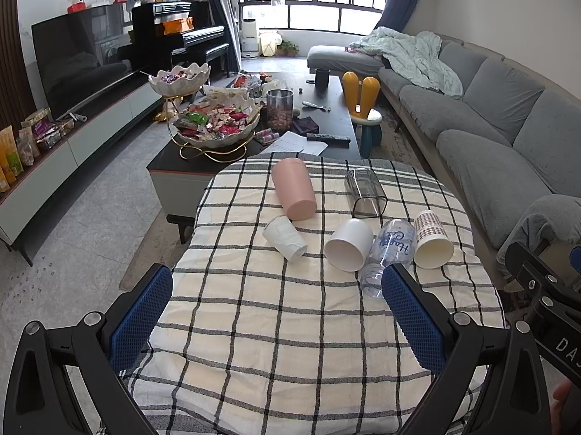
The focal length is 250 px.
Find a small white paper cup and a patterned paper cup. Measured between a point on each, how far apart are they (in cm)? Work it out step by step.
Small white paper cup: pixel (284, 238), depth ≈ 38.5 cm
Patterned paper cup: pixel (431, 240), depth ≈ 34.3 cm
Difference in the image plane ≈ 23.4 cm
Depth difference = 38.5 - 34.3 = 4.2 cm
Straight-line distance = sqrt(difference in the image plane^2 + depth difference^2) = sqrt(23.4^2 + 4.2^2) = 23.8 cm
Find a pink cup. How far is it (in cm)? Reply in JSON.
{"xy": [293, 188], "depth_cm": 44.7}
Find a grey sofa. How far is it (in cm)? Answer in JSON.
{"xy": [486, 112], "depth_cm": 121.8}
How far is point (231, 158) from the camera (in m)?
0.77
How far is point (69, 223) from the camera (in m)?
1.08
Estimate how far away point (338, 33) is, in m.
3.80
